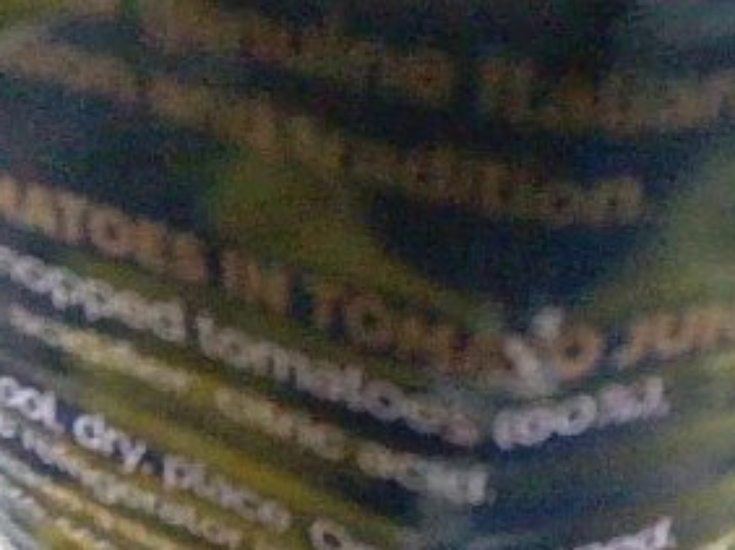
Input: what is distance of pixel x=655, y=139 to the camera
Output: about 4.0cm
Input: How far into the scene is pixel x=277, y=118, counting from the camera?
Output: about 4.0cm
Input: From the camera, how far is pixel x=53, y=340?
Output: about 4.8cm
